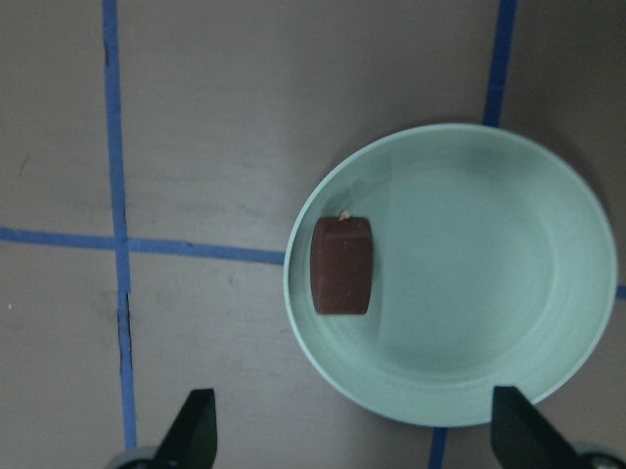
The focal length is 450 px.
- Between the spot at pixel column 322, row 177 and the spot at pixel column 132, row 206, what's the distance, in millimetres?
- 134 mm
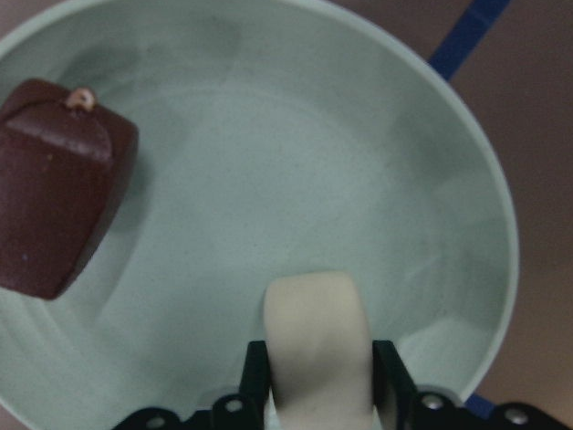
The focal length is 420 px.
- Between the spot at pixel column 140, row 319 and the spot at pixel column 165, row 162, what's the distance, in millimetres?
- 70 mm
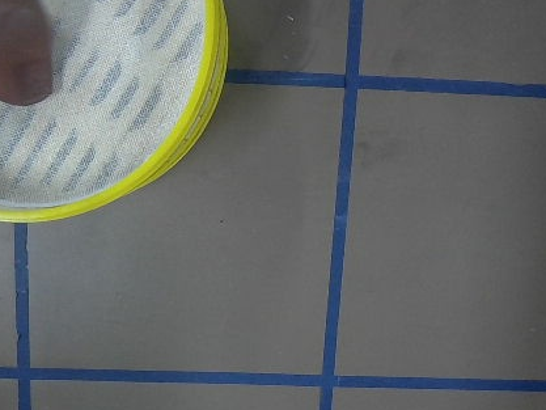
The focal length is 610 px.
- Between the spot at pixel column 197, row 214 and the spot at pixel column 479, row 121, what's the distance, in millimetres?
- 225 mm
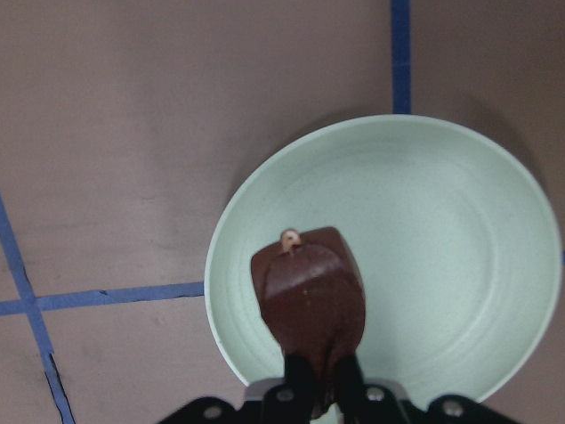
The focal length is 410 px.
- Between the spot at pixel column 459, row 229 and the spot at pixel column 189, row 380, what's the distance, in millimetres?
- 202 mm
